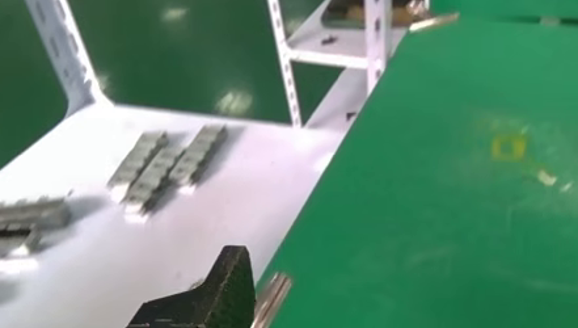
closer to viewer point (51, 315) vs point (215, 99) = point (51, 315)
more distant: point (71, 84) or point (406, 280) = point (71, 84)
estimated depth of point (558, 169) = 0.46 m
